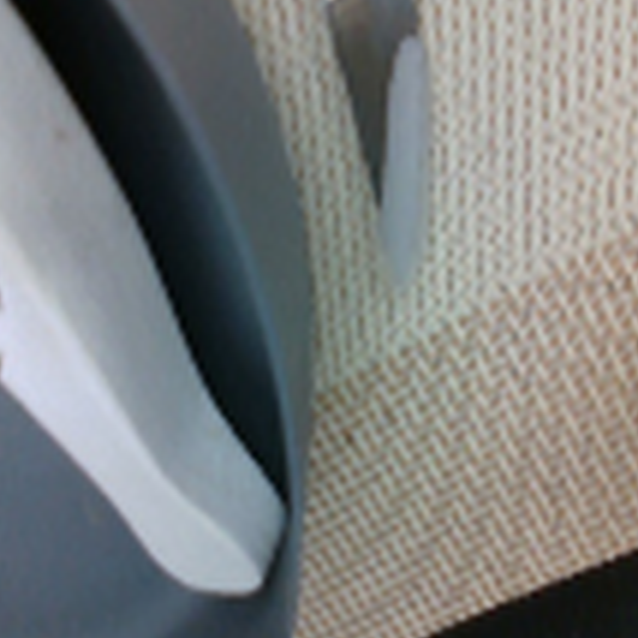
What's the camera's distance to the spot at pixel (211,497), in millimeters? 98 millimeters
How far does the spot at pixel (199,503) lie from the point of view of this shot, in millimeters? 97 millimeters
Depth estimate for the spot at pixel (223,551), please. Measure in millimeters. 100 millimeters
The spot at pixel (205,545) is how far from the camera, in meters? 0.101 meters
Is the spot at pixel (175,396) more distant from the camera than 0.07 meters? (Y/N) Y
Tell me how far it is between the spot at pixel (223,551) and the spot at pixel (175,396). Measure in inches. 0.7 inches
